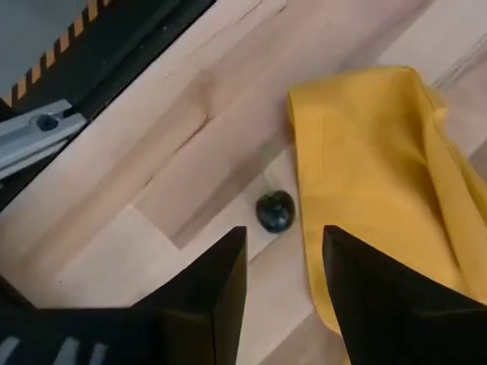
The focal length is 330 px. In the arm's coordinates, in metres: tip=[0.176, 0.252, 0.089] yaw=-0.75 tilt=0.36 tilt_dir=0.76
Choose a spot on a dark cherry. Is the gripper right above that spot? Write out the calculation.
Dark cherry: at (275, 204)
Spot straight below the gripper: (273, 215)
Gap right in the picture ~ 0.002 m
Gap up in the picture ~ 0.007 m
Picture right, in the arm's axes = (cos(yaw), sin(yaw)) = (cos(-0.75), sin(-0.75)) = (0.732, -0.682)
Picture up, in the arm's axes = (-sin(yaw), cos(yaw)) = (0.682, 0.732)
Move = gap right * picture right + gap up * picture up = 0.002 * (0.732, -0.682) + 0.007 * (0.682, 0.732) = (0.006, 0.004) m
New position = tip + move = (0.176, 0.252) + (0.006, 0.004) = (0.182, 0.256) m
Distance to move = sqrt(0.006**2 + 0.004**2) = 0.007 m
Lined up (within 0.02 m)? 0.007 < 0.02, so yes
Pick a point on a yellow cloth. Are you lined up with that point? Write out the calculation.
Yellow cloth: at (390, 183)
Spot straight below the gripper: (273, 215)
Gap right in the picture ~ 0.067 m
Gap up in the picture ~ 0.019 m
Picture right, in the arm's axes = (cos(yaw), sin(yaw)) = (cos(-0.75), sin(-0.75)) = (0.732, -0.682)
Picture up, in the arm's axes = (-sin(yaw), cos(yaw)) = (0.682, 0.732)
Move = gap right * picture right + gap up * picture up = 0.067 * (0.732, -0.682) + 0.019 * (0.682, 0.732) = (0.062, -0.032) m
New position = tip + move = (0.176, 0.252) + (0.062, -0.032) = (0.238, 0.220) m
Distance to move = sqrt(0.062**2 + (-0.032)**2) = 0.070 m
Lined up (within 0.02 m)? 0.070 >= 0.02, so no
